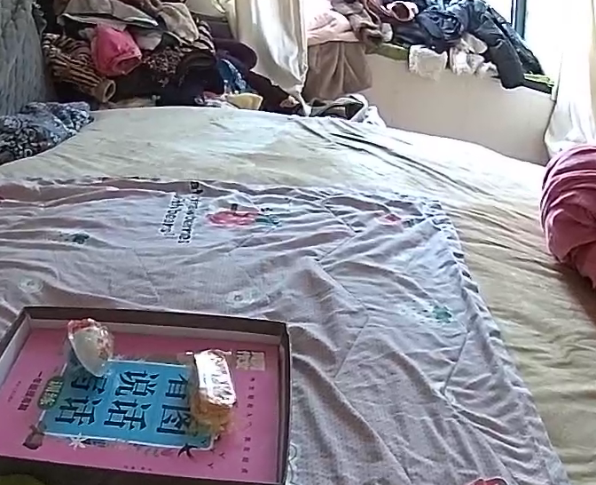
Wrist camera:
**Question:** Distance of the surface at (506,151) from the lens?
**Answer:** about 298.5 centimetres

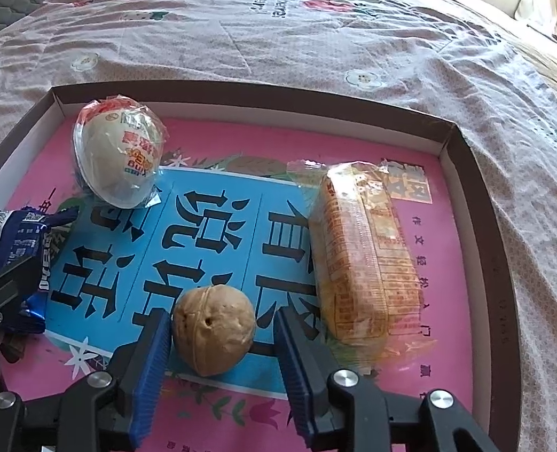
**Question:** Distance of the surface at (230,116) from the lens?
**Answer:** about 21.4 centimetres

